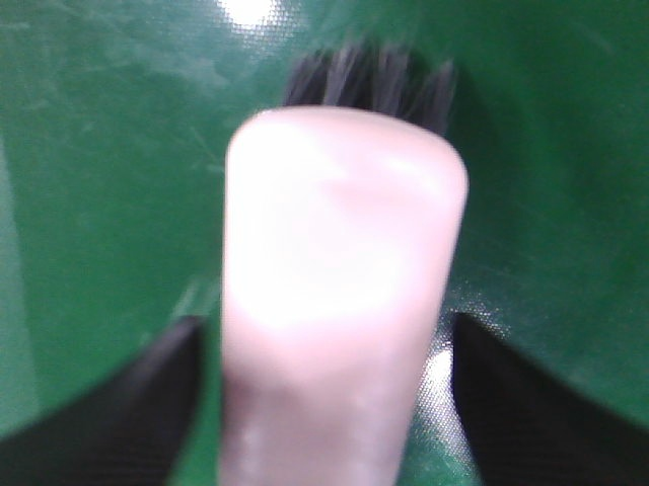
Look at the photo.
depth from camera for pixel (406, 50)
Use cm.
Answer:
About 12.1 cm from the camera.
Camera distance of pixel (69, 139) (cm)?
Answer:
About 14.3 cm from the camera.
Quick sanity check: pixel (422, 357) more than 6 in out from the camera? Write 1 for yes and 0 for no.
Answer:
0
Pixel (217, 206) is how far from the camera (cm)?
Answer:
14.6 cm or so.
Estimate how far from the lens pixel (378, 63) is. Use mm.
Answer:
Roughly 121 mm.
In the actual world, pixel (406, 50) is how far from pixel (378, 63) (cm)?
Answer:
~0.7 cm
